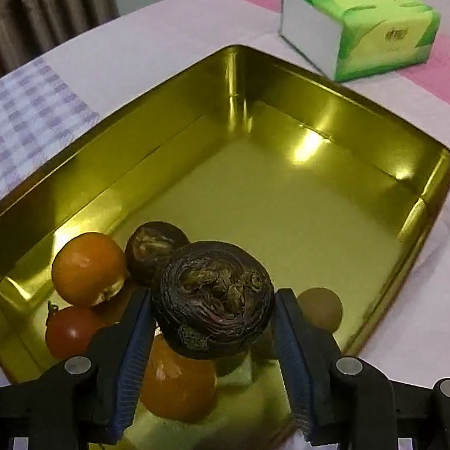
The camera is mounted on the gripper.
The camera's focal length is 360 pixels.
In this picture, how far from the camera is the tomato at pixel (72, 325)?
Approximately 151 millimetres.

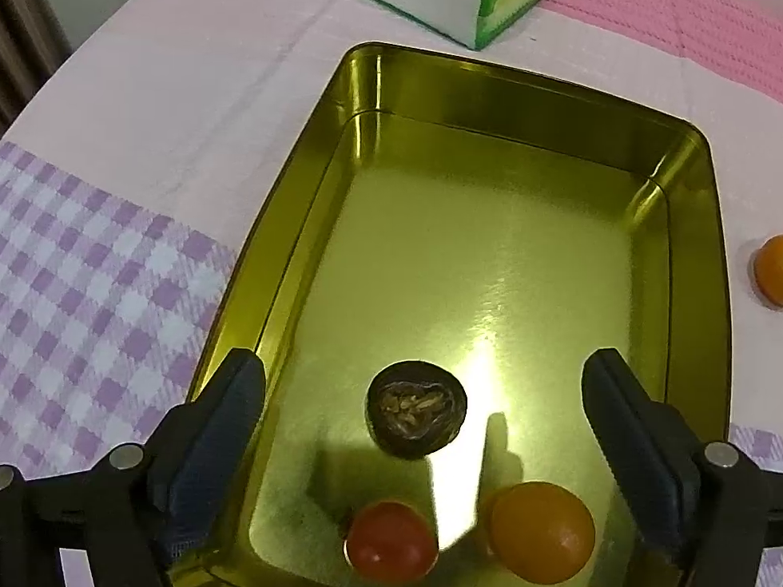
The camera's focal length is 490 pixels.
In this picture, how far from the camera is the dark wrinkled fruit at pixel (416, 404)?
Approximately 165 millimetres.

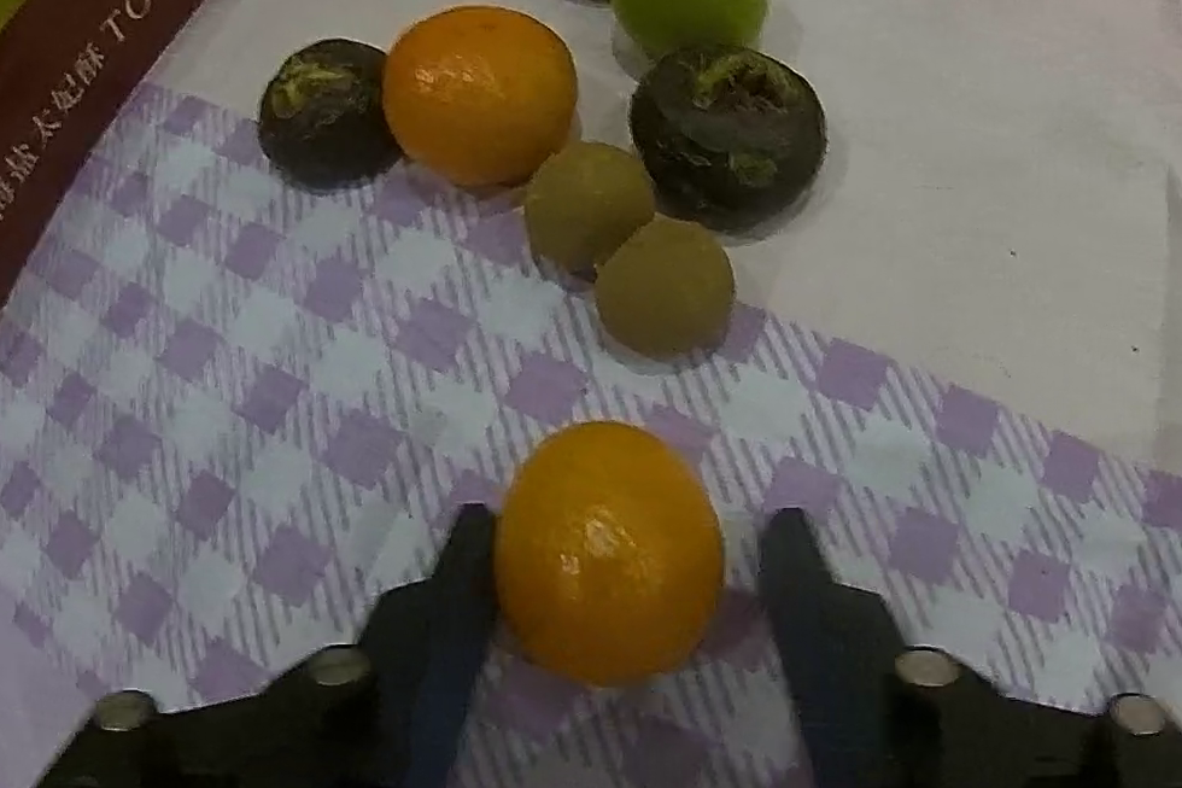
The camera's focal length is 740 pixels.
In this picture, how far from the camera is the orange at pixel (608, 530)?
Approximately 99 millimetres.

